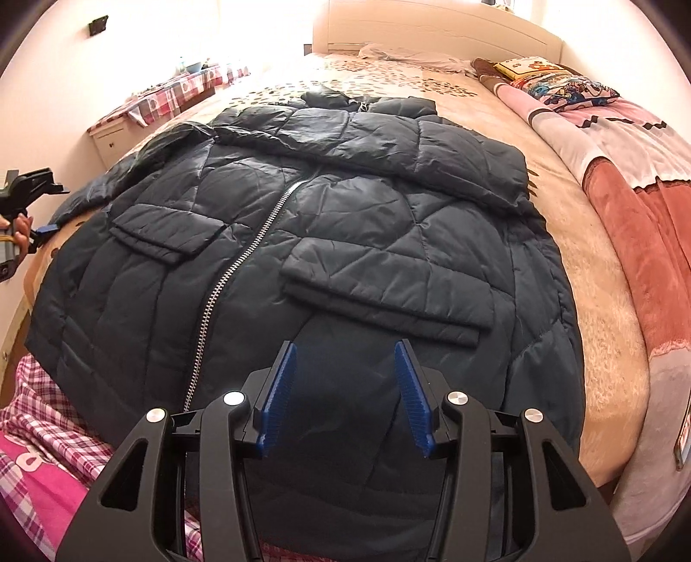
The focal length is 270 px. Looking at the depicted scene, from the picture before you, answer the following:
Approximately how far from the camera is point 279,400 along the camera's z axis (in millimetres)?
85

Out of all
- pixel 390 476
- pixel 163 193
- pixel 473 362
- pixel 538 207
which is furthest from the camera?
pixel 538 207

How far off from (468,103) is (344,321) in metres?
0.800

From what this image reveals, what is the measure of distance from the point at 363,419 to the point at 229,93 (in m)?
0.965

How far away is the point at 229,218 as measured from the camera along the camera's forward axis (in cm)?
21.0

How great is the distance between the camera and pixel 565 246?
0.250 m

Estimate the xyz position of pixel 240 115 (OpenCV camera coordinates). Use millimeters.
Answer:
(-161, -264, 337)

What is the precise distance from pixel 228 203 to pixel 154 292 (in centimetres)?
10.3

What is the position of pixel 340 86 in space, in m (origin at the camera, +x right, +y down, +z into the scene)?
(-0.006, -0.561, 0.612)

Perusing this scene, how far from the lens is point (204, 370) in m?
0.146

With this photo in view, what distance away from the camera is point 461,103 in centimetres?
57.7

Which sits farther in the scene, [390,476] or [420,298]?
[420,298]

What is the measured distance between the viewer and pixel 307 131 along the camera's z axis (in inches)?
11.94

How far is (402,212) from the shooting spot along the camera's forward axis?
8.51 inches

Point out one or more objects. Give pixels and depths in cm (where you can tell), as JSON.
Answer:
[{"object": "zipper", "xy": [242, 260], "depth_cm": 18.1}, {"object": "bed", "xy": [605, 277]}]

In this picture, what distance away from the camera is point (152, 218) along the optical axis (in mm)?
206

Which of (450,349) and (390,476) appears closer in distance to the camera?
(390,476)

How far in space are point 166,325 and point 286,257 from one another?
100 millimetres
